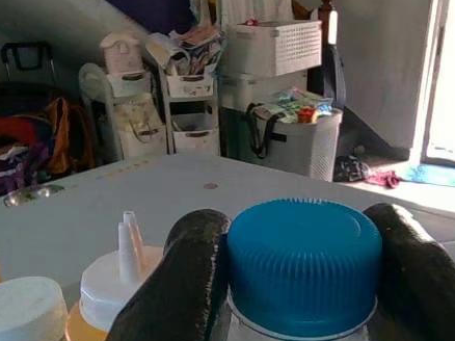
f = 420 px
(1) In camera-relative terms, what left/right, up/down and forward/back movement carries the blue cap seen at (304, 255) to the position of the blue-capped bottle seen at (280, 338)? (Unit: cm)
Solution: Left 0.4 cm / down 1.5 cm / forward 0.3 cm
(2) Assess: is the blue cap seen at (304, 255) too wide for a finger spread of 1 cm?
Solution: Yes
